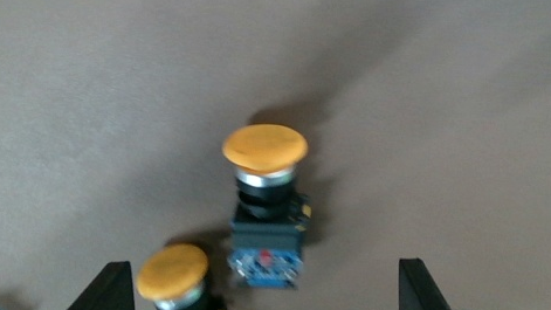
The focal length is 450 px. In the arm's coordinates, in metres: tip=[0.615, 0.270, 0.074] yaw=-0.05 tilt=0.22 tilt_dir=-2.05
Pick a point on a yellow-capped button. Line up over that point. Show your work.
Yellow-capped button: at (263, 149)
Going straight down, the gripper lands at: (282, 193)
Offset right in the image ≈ -0.008 m
Offset up in the image ≈ 0.023 m
Image right, in the arm's axes = (cos(yaw), sin(yaw)) = (cos(-0.05), sin(-0.05)) = (0.999, -0.050)
Image up, in the arm's axes = (-sin(yaw), cos(yaw)) = (0.050, 0.999)
Move = offset right × image right + offset up × image up = -0.008 × (0.999, -0.050) + 0.023 × (0.050, 0.999) = (-0.007, 0.023) m
Target = tip + move = (0.615, 0.270) + (-0.007, 0.023) = (0.608, 0.293) m
Distance to move = √((-0.007)² + 0.023²) = 0.024 m
Lined up before the move (within 0.02 m)? 0.024 ≥ 0.02, so no
